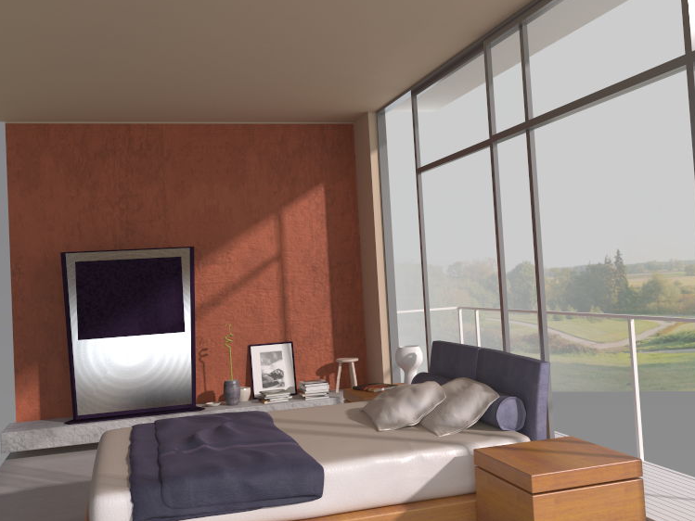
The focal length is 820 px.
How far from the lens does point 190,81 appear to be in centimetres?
684

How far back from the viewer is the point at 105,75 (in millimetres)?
6545

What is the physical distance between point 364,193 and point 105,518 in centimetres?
544

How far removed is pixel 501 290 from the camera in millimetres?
5838

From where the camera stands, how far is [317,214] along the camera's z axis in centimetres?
889

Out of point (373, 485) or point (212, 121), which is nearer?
point (373, 485)

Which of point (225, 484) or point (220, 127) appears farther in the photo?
point (220, 127)

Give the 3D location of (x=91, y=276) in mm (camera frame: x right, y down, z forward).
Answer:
(-2399, 149, 7892)

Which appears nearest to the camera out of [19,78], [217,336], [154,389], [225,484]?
[225,484]

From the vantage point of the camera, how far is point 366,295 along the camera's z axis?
888 centimetres

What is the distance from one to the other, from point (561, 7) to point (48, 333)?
18.6 ft

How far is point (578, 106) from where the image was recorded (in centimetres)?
470

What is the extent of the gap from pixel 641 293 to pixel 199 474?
70.4 feet

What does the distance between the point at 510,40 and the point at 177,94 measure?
9.80ft

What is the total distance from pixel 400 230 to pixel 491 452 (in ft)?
73.8

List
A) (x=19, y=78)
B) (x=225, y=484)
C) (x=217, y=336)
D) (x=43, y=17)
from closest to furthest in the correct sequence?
1. (x=225, y=484)
2. (x=43, y=17)
3. (x=19, y=78)
4. (x=217, y=336)

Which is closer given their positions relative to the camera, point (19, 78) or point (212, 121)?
point (19, 78)

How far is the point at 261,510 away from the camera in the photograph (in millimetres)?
3971

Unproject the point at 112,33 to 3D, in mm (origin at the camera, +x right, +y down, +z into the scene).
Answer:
(-1545, -1497, 5480)

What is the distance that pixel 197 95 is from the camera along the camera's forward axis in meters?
7.40

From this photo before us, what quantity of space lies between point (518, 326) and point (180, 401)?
1817 centimetres

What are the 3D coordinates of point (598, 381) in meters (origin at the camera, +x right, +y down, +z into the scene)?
(7.37, 3.55, 23.86)

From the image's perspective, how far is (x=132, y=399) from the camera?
7.88m
